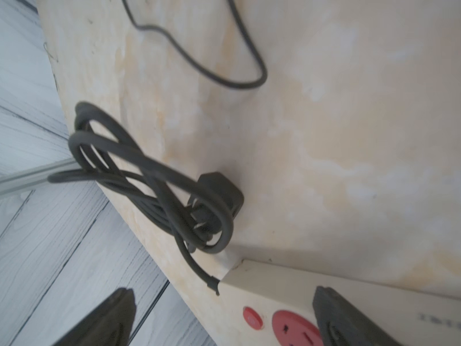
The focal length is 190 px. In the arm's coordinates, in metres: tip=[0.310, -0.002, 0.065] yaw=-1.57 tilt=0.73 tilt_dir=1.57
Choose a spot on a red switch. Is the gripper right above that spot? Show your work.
Red switch: at (252, 317)
Going straight down, the gripper lands at: (269, 234)
Error right in the image ≈ 0.008 m, ignoring height (the point only appears left of the landing spot because of the viewpoint)
Error up in the image ≈ -0.044 m
Image right, in the arm's axes = (cos(yaw), sin(yaw)) = (cos(-1.57), sin(-1.57)) = (0.001, -1.000)
Image up, in the arm's axes = (-sin(yaw), cos(yaw)) = (1.000, 0.001)
Move = error right × image right + error up × image up = 0.008 × (0.001, -1.000) + (-0.044) × (1.000, 0.001) = (-0.044, -0.008) m
New position = tip + move = (0.310, -0.002) + (-0.044, -0.008) = (0.266, -0.010) m
Distance to move = √((-0.044)² + (-0.008)²) = 0.045 m
Lined up (within 0.02 m)? 0.045 ≥ 0.02, so no
